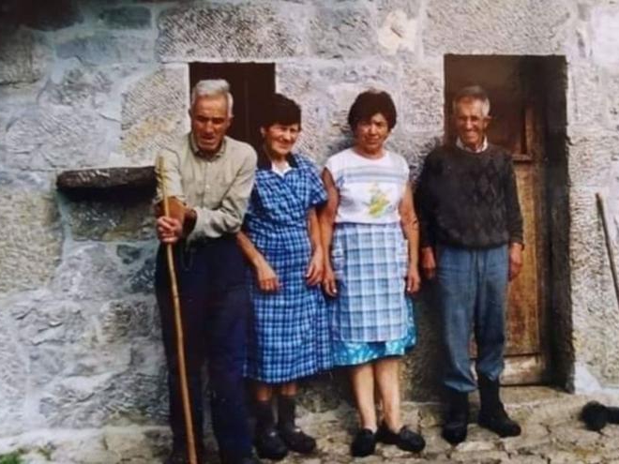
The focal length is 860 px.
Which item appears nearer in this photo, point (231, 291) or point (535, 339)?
point (231, 291)

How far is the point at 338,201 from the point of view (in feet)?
12.8

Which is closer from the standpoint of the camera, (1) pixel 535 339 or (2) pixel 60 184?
(2) pixel 60 184

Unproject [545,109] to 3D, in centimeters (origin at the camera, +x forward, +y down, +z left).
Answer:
(445, -64, -123)

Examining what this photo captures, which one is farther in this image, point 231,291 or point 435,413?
point 435,413

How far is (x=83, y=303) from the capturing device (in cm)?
392

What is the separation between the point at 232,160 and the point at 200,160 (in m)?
0.13

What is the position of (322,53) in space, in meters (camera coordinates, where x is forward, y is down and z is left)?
(4.04, -0.83, -0.06)

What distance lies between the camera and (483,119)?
3947mm

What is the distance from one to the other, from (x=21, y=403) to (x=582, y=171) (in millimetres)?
2873

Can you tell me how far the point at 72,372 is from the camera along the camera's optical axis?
12.9 ft

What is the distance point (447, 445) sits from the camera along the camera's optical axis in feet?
13.1

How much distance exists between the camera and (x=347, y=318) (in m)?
3.89

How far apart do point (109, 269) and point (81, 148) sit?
21.8 inches

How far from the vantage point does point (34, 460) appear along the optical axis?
12.7 ft

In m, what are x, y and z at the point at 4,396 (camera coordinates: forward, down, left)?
(3.88, 0.73, 1.35)

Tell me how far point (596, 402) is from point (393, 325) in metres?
1.21

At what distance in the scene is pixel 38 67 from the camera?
3.83m

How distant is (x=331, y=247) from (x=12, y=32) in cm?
169

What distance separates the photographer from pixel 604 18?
167 inches

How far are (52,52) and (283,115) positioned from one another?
42.2 inches
